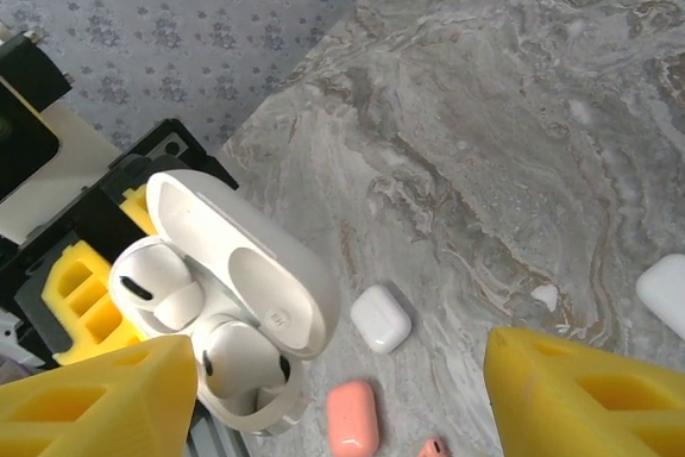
[request] side-to-side offset of the open white case at pixel (250, 271) from fingertips
Report lengths in meters.
[reply] 0.020 meters left
[request] Suppose you drive the end effector forward by 0.03 meters. Would you still come up short of the open white case at pixel (250, 271)?
a) Yes b) No
[reply] b) No
